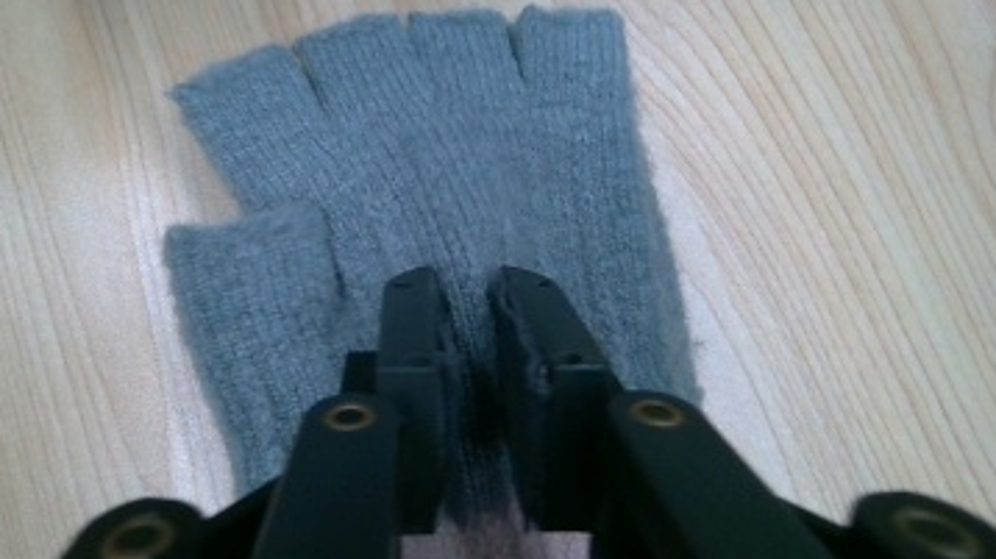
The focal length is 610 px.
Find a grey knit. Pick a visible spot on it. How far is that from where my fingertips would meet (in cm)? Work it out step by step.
Where the fingertips would meet: at (461, 310), depth ≈ 11.2 cm
Grey knit: at (424, 143), depth ≈ 12.2 cm
Ahead = object depth - fingertip depth = 12.2 - 11.2 = 1.0 cm
Right of the fingertips ≈ -0.7 cm
Down from the fingertips ≈ -3.3 cm
Straight-line distance = √(ahead² + right² + down²) = √(1.0² + (-0.7)² + (-3.3)²) = 3.5 cm
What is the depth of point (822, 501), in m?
0.14
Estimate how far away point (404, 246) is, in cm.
11.6
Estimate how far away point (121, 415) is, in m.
0.13
